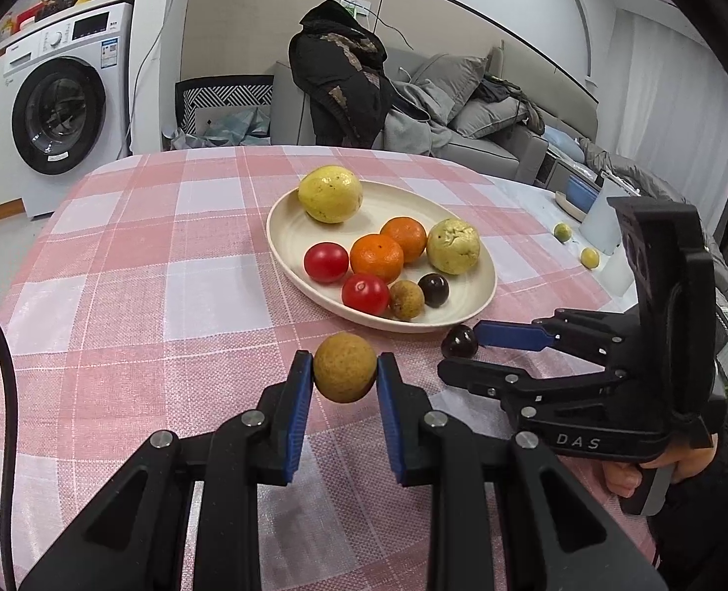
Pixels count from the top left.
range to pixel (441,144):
42 in.
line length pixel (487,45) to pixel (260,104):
61 in.
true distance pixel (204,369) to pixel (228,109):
62 in.
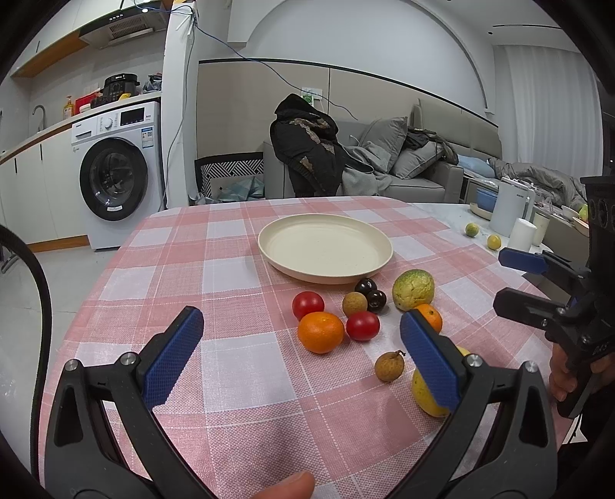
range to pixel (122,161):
41 in.
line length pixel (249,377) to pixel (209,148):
67 in.
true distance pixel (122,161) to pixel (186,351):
59 in.
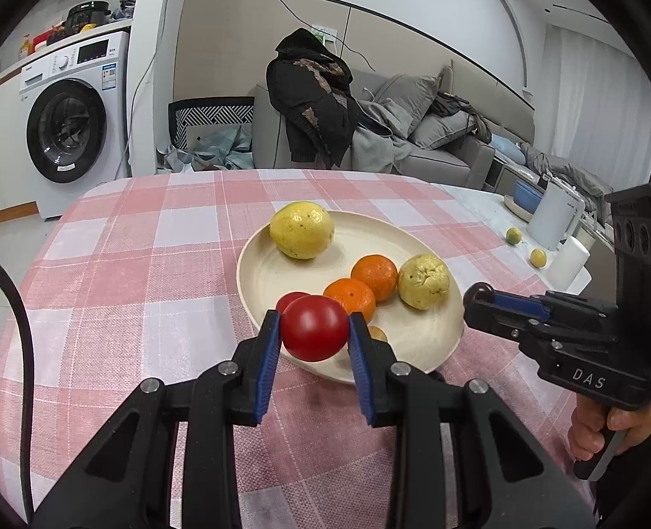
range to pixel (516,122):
80 in.
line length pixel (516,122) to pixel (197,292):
131 in.
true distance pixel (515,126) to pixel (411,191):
115 in.
